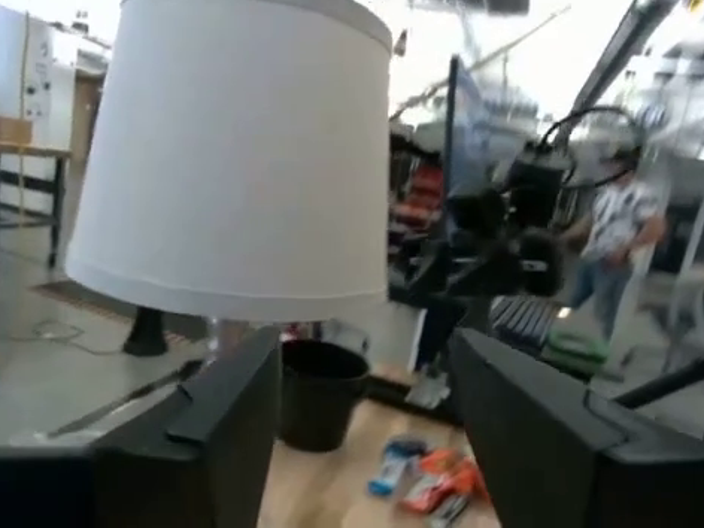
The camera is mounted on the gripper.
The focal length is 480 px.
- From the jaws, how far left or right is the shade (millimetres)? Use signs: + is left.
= 64
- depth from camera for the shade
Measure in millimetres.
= 300
